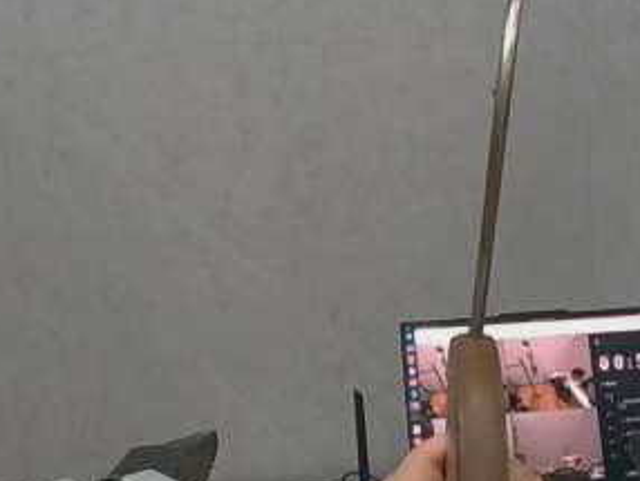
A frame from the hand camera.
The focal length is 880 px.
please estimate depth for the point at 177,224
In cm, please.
130.9 cm
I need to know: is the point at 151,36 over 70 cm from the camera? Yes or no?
yes
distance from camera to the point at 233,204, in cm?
130.7 cm
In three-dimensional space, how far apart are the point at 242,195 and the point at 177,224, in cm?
10.4 cm
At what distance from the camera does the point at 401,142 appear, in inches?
51.2 in
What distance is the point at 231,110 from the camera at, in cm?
129.8 cm
